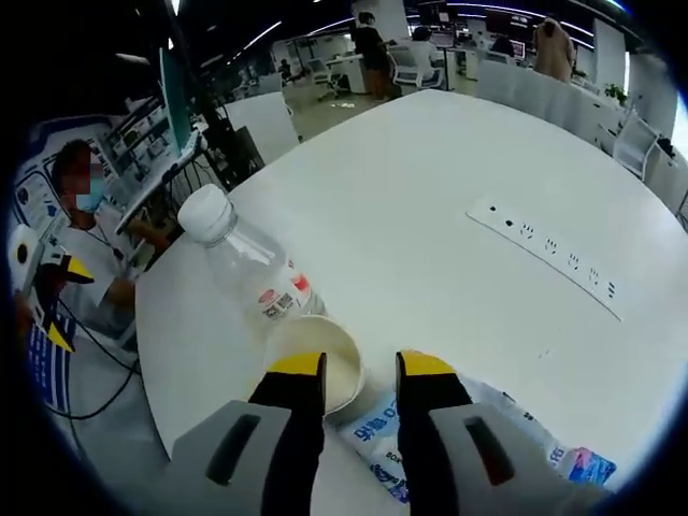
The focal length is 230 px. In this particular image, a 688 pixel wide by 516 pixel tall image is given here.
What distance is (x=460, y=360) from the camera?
0.180 m

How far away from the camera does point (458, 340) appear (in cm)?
19.3

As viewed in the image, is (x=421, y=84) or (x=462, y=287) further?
(x=421, y=84)

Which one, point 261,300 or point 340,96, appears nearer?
point 261,300

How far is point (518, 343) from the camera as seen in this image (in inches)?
6.74

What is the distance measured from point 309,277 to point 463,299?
7.19 inches

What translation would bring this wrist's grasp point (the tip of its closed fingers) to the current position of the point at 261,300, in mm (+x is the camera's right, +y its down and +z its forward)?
(-78, -20, 20)

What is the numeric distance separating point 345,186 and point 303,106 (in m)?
4.320

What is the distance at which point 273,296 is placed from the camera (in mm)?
152

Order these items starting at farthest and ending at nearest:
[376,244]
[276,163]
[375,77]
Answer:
1. [375,77]
2. [276,163]
3. [376,244]

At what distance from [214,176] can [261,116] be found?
635 millimetres

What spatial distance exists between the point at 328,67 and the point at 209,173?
351.3 centimetres

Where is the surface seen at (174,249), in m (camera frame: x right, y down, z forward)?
(-0.410, 0.000, 0.392)

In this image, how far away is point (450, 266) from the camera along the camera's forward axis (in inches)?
9.64

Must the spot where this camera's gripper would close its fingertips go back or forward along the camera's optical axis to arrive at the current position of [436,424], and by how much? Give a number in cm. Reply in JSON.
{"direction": "back", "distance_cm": 7.5}

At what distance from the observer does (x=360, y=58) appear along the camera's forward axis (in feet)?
9.291

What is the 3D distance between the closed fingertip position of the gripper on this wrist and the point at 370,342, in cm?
9.2

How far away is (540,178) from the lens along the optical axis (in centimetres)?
30.2

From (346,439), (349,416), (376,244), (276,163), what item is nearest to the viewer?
(346,439)

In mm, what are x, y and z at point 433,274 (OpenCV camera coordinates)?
(87, 28, 244)

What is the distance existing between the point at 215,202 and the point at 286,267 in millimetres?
69

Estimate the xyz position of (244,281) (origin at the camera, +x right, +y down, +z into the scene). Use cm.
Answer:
(-7.3, 2.0, 13.4)

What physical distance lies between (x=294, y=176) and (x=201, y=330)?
0.336 m

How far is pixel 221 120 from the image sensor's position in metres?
0.442

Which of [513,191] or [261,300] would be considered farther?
[513,191]

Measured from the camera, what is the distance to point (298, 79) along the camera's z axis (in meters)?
3.817

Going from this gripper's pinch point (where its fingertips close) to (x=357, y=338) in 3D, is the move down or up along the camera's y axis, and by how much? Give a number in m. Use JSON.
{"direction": "down", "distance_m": 0.034}
